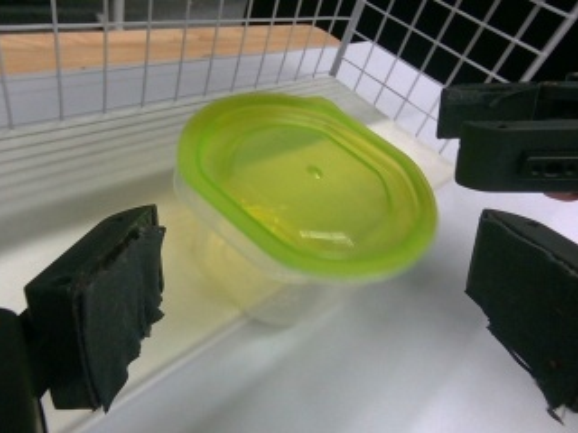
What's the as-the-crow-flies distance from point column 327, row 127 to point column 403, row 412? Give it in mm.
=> 138 millimeters.
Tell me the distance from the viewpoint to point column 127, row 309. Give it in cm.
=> 8.2 centimeters.
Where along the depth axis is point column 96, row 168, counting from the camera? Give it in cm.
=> 20.4 centimeters.
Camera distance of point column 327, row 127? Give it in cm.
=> 19.2 centimeters.
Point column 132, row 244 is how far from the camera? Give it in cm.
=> 8.3 centimeters.
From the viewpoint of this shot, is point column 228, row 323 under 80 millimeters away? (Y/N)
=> N.
